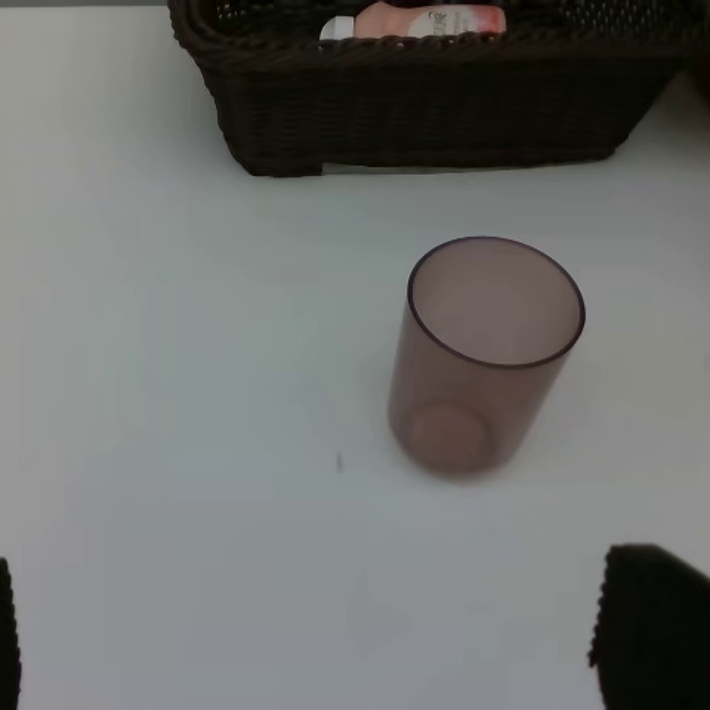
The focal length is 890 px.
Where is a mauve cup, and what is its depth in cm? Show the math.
Position in the image: (496, 311)
Endpoints: (411, 456), (527, 246)
Apparent size = √((527 − 411)² + (456 − 246)²) = 240 px
Real size ≈ 10.5 cm
Distance = focal length × real size / apparent size = 890 × 10.5 / 240 = 38.9 cm
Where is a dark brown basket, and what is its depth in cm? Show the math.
Position in the image: (558, 89)
Endpoints: (209, 88), (661, 88)
Apparent size = 661 − 209 = 452 px
Real size ≈ 24.6 cm
Distance = focal length × real size / apparent size = 890 × 24.6 / 452 = 48.4 cm
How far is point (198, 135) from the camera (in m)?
0.550
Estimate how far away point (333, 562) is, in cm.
38.2
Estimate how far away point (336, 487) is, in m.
0.405
